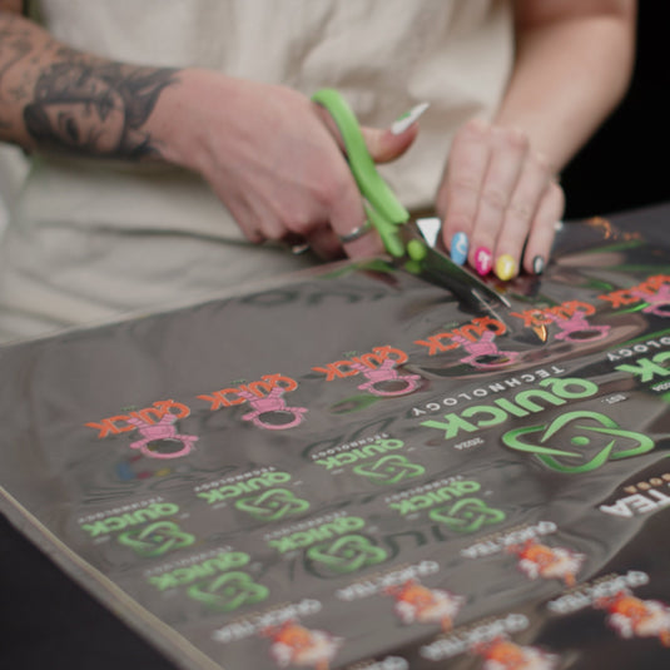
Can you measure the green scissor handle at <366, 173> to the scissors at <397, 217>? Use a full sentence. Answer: The distance from the green scissor handle at <366, 173> to the scissors at <397, 217> is 3.4 cm.
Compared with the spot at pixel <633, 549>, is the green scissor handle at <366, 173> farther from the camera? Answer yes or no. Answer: Yes.
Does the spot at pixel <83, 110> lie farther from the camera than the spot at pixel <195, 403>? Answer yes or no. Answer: Yes.
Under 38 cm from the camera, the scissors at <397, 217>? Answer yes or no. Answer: No.
